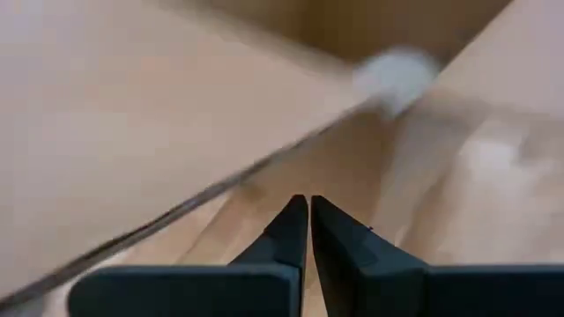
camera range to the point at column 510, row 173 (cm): 38.2
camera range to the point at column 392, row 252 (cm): 6.4
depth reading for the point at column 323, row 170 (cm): 41.3
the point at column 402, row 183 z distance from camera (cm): 38.8
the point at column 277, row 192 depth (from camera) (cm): 39.9
